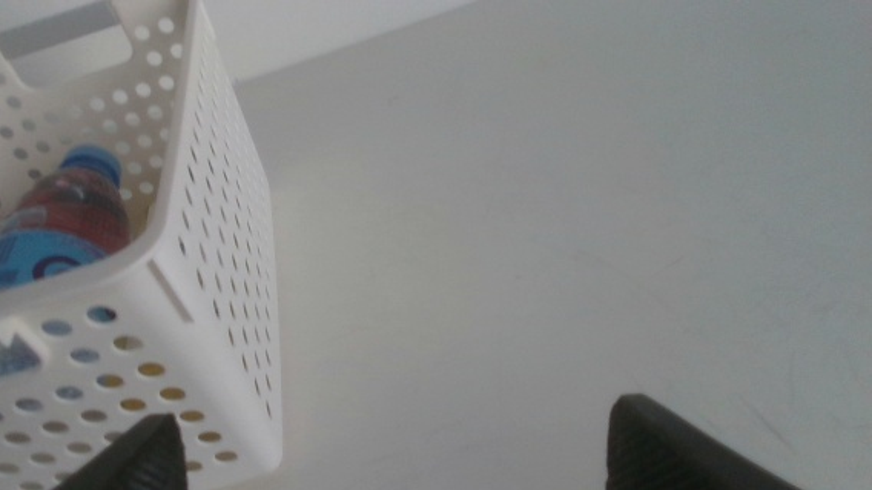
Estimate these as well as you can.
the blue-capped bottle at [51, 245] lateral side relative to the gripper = left
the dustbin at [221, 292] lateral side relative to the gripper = left
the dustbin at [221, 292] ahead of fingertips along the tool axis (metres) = 0.154
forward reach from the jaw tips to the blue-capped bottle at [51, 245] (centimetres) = 19.7
